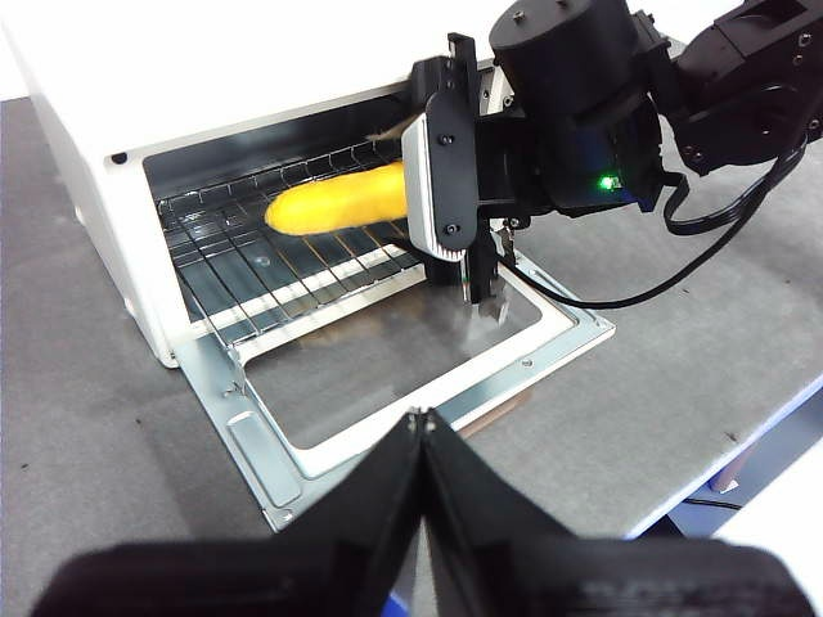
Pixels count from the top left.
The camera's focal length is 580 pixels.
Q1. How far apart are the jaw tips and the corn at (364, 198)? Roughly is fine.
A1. Approximately 0.23 meters.

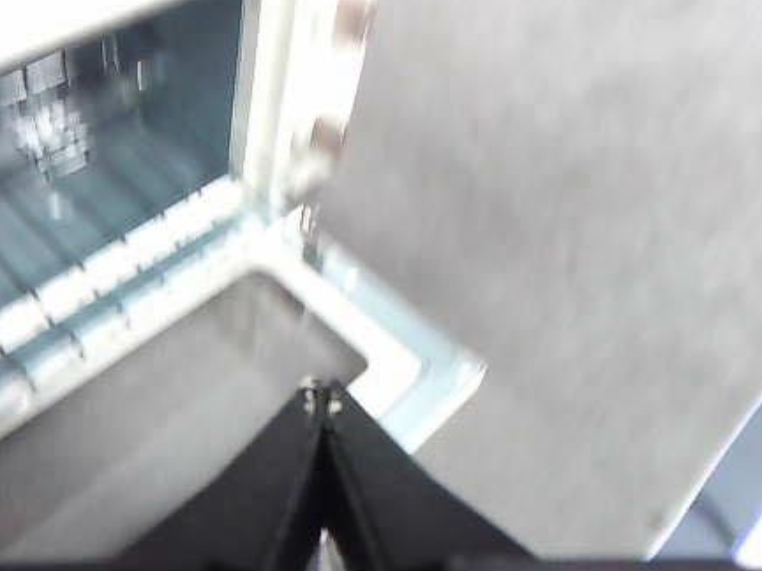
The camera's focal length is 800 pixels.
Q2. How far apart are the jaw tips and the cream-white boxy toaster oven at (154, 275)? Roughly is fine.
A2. Approximately 0.32 meters.

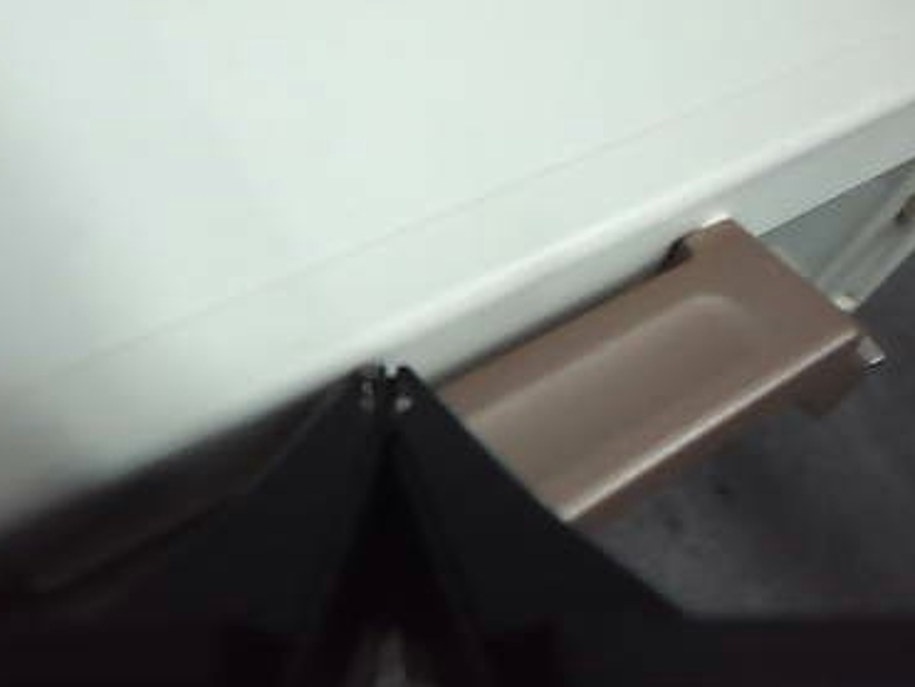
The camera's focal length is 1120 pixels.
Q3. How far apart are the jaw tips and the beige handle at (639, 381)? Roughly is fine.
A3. Approximately 0.04 meters.

